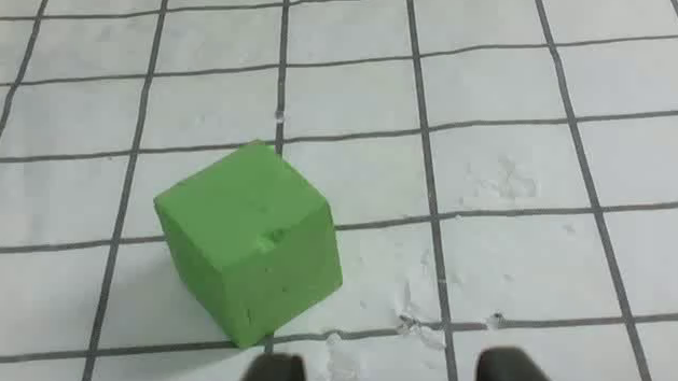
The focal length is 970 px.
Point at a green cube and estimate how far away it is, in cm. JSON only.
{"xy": [251, 239], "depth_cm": 22.8}
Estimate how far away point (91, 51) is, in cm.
34.3
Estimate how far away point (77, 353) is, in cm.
25.0
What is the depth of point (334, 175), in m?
0.287
